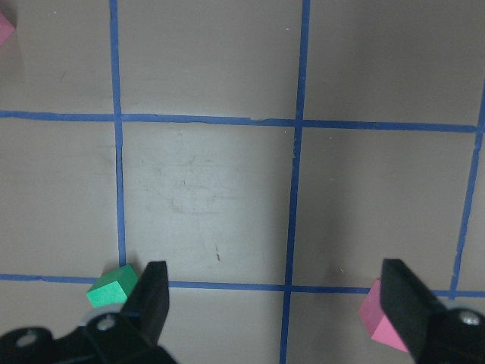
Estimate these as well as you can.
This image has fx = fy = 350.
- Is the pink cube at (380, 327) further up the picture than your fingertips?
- No.
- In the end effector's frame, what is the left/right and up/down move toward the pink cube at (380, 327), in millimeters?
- 154 millimeters to the right, 212 millimeters down.
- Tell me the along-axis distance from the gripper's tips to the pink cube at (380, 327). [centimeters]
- About 26.9 centimeters.
